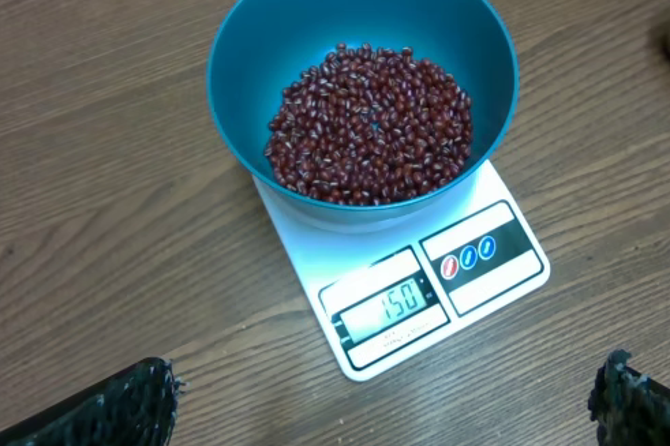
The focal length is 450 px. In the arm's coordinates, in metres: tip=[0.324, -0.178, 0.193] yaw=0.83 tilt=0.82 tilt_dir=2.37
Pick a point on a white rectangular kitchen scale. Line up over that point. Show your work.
White rectangular kitchen scale: at (405, 281)
Going straight down, the gripper lands at: (378, 390)
Gap right in the picture ≈ 0.016 m
Gap up in the picture ≈ 0.067 m
Picture right, in the arm's axes = (cos(yaw), sin(yaw)) = (cos(0.83), sin(0.83)) = (0.675, 0.738)
Picture up, in the arm's axes = (-sin(yaw), cos(yaw)) = (-0.738, 0.675)
Move = gap right * picture right + gap up * picture up = 0.016 * (0.675, 0.738) + 0.067 * (-0.738, 0.675) = (-0.039, 0.057) m
Target = tip + move = (0.324, -0.178) + (-0.039, 0.057) = (0.285, -0.121) m
Distance to move = sqrt((-0.039)^2 + 0.057^2) = 0.069 m
Lined up before the move (within 0.02 m)? 0.069 >= 0.02, so no
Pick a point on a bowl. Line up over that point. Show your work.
Bowl: at (294, 17)
Going straight down, the gripper lands at: (378, 390)
Gap right in the picture ≈ -0.059 m
Gap up in the picture ≈ 0.223 m
Picture right, in the arm's axes = (cos(yaw), sin(yaw)) = (cos(0.83), sin(0.83)) = (0.675, 0.738)
Picture up, in the arm's axes = (-sin(yaw), cos(yaw)) = (-0.738, 0.675)
Move = gap right * picture right + gap up * picture up = -0.059 * (0.675, 0.738) + 0.223 * (-0.738, 0.675) = (-0.204, 0.107) m
Target = tip + move = (0.324, -0.178) + (-0.204, 0.107) = (0.120, -0.071) m
Distance to move = sqrt((-0.204)^2 + 0.107^2) = 0.230 m
Lined up before the move (within 0.02 m)? 0.230 >= 0.02, so no
